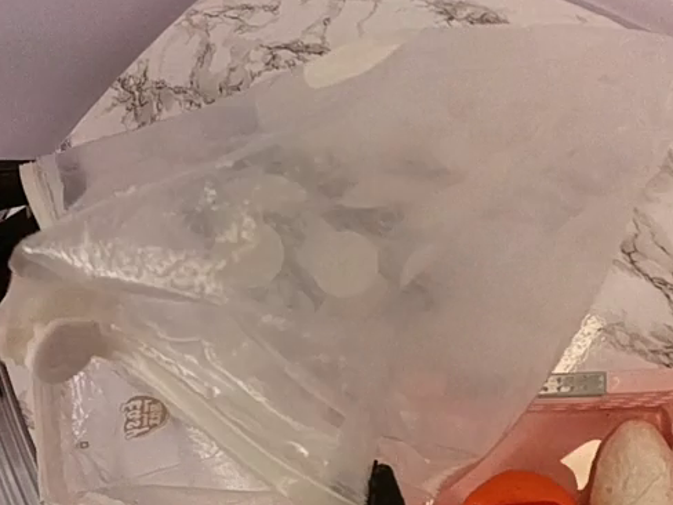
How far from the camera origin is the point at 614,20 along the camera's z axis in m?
0.357

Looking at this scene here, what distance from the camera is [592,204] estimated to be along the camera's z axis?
309 millimetres

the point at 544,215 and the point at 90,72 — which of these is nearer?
the point at 544,215

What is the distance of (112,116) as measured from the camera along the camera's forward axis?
563 mm

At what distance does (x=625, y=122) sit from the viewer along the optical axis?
0.319m

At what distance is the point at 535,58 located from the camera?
36.4cm

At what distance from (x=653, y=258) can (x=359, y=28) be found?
0.355 m

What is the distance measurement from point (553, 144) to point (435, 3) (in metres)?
0.215

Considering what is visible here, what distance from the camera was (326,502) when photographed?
0.077 m

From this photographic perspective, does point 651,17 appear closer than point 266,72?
Yes

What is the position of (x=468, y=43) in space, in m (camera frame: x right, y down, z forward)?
(0.119, -0.190, 0.393)

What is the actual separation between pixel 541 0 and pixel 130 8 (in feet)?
1.895

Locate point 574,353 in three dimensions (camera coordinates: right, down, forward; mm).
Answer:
(154, 66, 278)

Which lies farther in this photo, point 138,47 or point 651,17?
point 138,47

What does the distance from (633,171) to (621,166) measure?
0.011 meters

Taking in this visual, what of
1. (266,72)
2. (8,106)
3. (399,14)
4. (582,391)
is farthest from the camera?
(8,106)

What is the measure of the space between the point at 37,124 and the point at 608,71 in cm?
74.9

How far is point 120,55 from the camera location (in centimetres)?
65.2

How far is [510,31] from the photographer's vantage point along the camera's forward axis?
0.388 meters

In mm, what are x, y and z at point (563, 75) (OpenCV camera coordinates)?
(189, -148, 349)

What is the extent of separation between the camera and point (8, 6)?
488 millimetres

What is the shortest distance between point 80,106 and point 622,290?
749 millimetres

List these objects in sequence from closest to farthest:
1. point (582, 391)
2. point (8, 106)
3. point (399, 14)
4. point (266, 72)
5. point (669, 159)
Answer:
1. point (582, 391)
2. point (669, 159)
3. point (399, 14)
4. point (266, 72)
5. point (8, 106)
